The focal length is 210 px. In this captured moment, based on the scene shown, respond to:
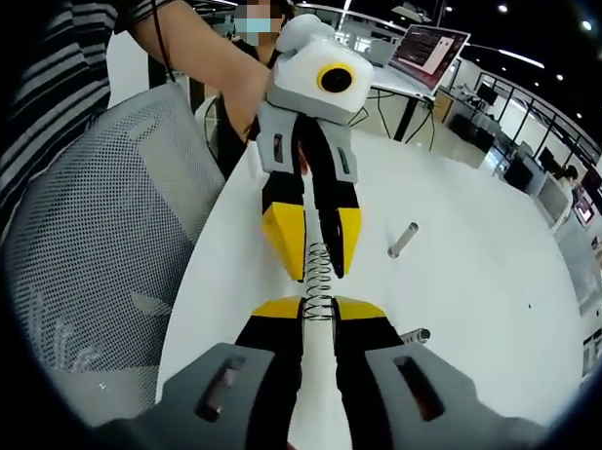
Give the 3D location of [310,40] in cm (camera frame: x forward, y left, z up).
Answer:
(10.2, -0.5, 12.9)

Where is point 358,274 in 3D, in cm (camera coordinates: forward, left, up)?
(23.6, -6.8, -5.9)

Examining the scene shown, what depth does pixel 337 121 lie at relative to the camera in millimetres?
159

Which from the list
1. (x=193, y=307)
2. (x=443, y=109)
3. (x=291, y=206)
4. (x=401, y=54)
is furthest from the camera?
(x=443, y=109)

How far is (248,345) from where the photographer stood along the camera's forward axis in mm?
67

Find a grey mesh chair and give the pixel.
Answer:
(99, 274)

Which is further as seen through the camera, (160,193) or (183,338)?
(160,193)

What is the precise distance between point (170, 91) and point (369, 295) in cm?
34.9

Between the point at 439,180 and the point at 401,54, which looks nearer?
the point at 439,180

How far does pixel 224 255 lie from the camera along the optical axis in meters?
0.23

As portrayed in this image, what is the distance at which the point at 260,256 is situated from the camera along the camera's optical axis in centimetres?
23.4

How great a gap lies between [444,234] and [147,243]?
17.48 inches

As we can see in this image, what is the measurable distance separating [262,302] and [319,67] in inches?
8.27

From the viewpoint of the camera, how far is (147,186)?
0.589ft

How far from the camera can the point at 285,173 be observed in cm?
13.7

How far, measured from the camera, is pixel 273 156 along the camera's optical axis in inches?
5.37

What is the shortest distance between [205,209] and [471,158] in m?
3.98

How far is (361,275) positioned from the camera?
0.23 m
